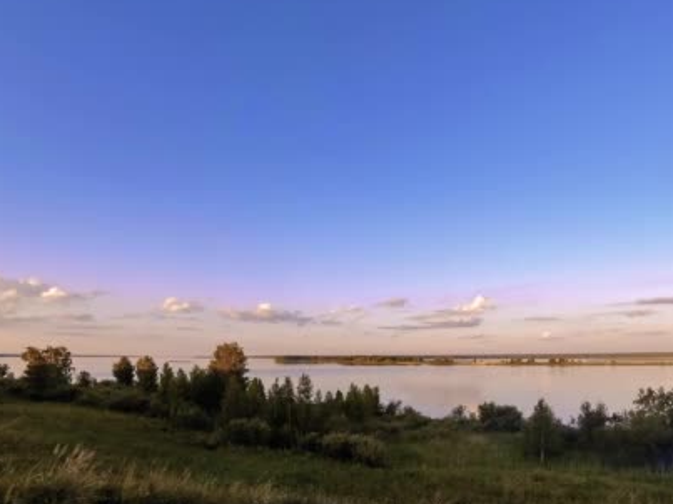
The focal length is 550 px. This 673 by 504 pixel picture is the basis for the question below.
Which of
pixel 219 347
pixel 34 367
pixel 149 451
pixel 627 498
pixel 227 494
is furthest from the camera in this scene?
pixel 219 347

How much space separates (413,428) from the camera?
39.6 metres

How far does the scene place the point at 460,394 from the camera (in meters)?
71.0

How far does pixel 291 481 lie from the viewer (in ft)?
49.5

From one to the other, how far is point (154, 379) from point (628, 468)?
40.4 m

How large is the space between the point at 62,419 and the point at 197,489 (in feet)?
88.1

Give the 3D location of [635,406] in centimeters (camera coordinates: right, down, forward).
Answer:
(1873, 971, 3267)

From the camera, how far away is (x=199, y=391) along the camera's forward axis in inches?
1584

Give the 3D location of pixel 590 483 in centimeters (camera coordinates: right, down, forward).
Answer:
(831, 760, 1717)

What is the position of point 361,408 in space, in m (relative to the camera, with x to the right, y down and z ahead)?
(1.92, 11.55, 40.39)

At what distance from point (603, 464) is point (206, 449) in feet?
64.1

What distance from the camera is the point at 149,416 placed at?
125 ft

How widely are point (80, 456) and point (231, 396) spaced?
2928cm

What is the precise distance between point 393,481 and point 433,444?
16998 millimetres

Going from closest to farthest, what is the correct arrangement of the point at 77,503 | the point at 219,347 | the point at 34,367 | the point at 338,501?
the point at 77,503, the point at 338,501, the point at 34,367, the point at 219,347

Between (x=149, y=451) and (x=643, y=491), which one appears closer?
(x=643, y=491)

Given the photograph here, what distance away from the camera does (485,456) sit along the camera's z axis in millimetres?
27332

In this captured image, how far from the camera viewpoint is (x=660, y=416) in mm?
29161

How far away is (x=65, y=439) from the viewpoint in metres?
21.0

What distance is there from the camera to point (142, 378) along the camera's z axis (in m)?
51.1

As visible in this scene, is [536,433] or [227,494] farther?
[536,433]

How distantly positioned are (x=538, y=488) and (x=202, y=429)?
22638 mm

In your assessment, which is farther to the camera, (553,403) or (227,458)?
(553,403)
